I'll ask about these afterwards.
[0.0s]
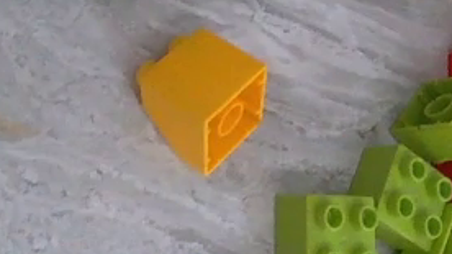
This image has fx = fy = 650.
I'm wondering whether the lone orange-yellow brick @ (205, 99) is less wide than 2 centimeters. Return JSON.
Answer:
{"estimate": false}
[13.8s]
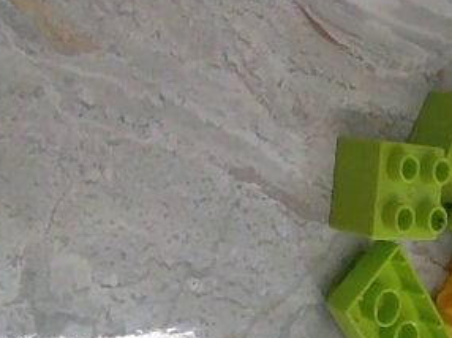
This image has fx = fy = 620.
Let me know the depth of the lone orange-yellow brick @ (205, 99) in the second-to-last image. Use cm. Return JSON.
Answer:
{"estimate_cm": 20.3}
